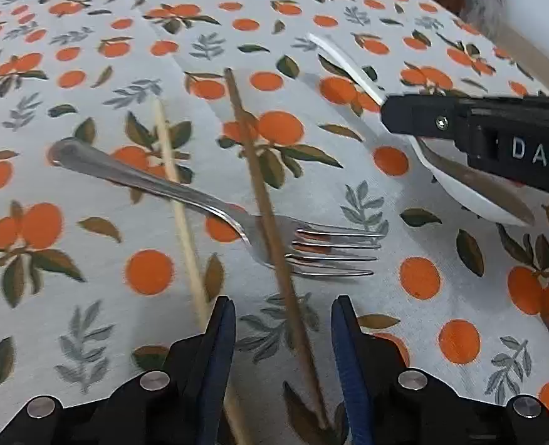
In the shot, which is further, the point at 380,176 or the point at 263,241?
the point at 380,176

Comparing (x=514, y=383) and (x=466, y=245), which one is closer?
(x=514, y=383)

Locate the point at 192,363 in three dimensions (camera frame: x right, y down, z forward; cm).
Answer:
(-2.0, 3.5, 8.8)

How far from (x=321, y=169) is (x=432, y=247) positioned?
0.07m

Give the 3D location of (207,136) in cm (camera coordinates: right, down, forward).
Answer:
(-3.6, -4.6, 20.2)

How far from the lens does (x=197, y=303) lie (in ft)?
0.49

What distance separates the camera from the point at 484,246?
0.583 feet

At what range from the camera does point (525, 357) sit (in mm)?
146

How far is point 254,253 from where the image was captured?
0.17 metres

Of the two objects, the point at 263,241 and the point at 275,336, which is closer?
the point at 275,336

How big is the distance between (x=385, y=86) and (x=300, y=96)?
6.4 cm

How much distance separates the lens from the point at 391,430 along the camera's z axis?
0.219 ft

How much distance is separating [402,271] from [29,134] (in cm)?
22.0

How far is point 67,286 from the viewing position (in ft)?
0.49

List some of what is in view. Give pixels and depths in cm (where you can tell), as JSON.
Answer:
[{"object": "spoon", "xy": [355, 71]}, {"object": "pale chopstick", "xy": [187, 236], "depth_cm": 16.5}, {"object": "metal fork", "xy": [223, 212], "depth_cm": 17.3}, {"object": "dark chopstick", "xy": [261, 187], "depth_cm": 18.3}]

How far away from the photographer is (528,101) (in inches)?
5.37

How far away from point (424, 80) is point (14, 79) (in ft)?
1.00

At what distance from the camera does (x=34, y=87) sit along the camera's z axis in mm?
218
